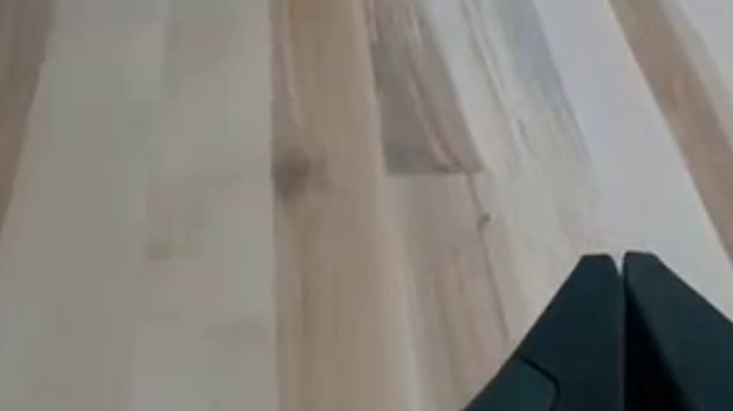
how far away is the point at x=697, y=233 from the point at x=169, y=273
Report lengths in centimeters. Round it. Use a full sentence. The distance from the point at x=169, y=273 to the point at x=697, y=233 is 20 centimeters.
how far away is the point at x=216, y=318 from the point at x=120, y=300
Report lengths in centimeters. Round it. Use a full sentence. The distance from the point at x=120, y=300 to the point at x=216, y=318 is 3 centimeters.
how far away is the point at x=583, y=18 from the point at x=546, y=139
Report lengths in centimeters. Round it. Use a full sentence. The distance from the point at x=546, y=139 to the point at x=583, y=18 is 10 centimeters.
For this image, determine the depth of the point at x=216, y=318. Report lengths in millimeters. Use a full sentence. Looking through the camera, the point at x=216, y=318 is about 283 millimeters away.
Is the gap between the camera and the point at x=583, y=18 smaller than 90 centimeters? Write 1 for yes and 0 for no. 1
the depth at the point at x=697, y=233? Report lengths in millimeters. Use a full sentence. In this image, the depth of the point at x=697, y=233 is roughly 314 millimeters.
